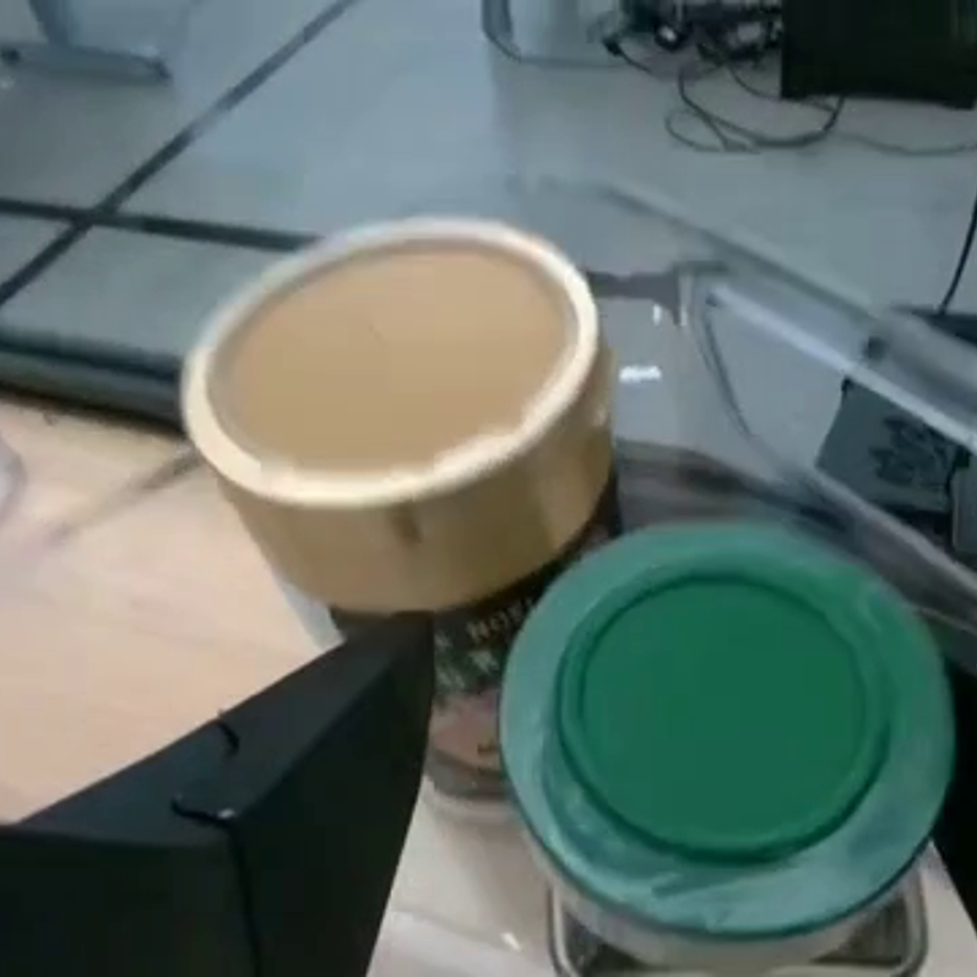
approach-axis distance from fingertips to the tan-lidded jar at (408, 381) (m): 0.018
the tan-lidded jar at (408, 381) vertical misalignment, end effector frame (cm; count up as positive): 2.9
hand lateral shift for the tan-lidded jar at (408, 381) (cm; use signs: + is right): -3.2
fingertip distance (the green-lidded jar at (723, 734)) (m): 0.028
